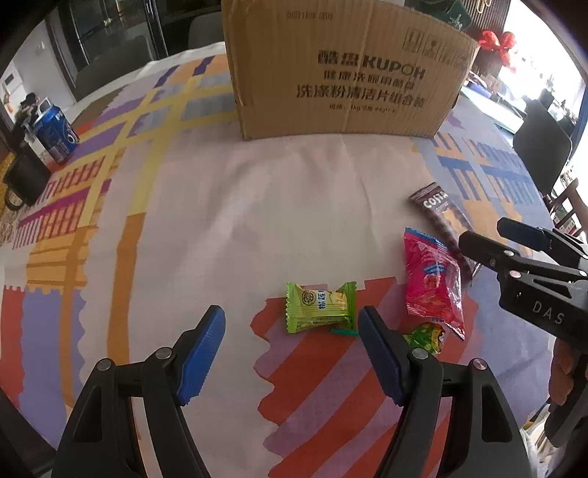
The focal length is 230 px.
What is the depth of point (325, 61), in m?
0.127
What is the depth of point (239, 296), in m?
0.142
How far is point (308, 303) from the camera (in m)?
0.129
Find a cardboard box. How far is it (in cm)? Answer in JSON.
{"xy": [311, 65], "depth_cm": 13.0}
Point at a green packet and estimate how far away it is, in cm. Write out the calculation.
Pixel: (309, 309)
Edge pixels: (286, 307), (354, 307)
Size in the image = 354 - 286 = 68 px
Real size ≈ 4.1 cm
Depth = focal length · real size / size in the image = 230 · 4.1 / 68 = 13.9 cm
